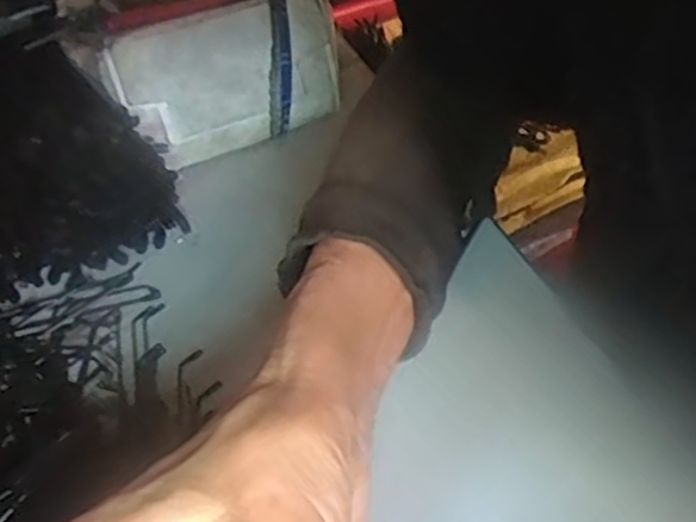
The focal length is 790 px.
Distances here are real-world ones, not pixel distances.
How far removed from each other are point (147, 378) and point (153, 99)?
14.6cm

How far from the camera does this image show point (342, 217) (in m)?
0.280

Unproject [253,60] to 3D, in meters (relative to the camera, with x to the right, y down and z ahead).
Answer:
(-0.050, -0.107, 0.419)

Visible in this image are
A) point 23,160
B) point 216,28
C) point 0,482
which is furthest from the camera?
point 216,28

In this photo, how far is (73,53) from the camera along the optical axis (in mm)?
423

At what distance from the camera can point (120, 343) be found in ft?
1.177

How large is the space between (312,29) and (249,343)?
0.600ft

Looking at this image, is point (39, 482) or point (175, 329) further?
point (175, 329)

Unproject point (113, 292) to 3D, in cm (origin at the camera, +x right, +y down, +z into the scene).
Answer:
(-10.9, 1.4, 37.9)

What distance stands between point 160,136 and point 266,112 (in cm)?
5.9

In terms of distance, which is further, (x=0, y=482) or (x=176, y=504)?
(x=0, y=482)

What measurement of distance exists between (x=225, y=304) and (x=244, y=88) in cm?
12.5

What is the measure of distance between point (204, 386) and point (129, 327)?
53 millimetres

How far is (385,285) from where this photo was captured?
275 mm

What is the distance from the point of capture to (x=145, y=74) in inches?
15.61

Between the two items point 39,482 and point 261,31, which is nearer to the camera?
point 39,482

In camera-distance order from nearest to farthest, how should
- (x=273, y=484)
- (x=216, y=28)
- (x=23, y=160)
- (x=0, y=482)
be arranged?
(x=273, y=484)
(x=0, y=482)
(x=23, y=160)
(x=216, y=28)

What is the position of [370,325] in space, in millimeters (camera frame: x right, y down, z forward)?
(7, 21, 263)

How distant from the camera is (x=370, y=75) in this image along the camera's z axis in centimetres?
50.2

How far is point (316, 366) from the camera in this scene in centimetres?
22.8

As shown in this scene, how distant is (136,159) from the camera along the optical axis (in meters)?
0.373

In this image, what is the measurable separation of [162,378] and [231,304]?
1.88 inches

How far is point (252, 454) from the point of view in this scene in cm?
20.1
